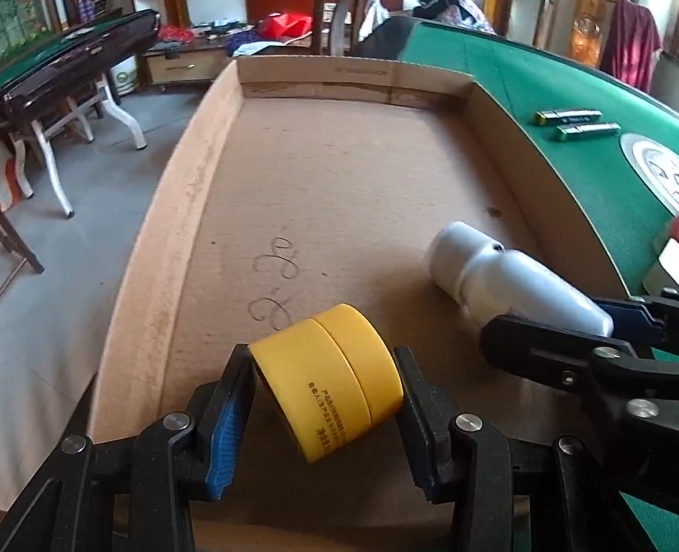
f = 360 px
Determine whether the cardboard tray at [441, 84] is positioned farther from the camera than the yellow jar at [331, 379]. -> yes
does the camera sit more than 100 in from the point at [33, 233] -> no
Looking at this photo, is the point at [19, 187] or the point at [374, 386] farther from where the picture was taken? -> the point at [19, 187]
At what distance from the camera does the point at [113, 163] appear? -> 63.2 in
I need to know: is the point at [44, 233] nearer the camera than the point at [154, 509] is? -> no
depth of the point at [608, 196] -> 9.4 in
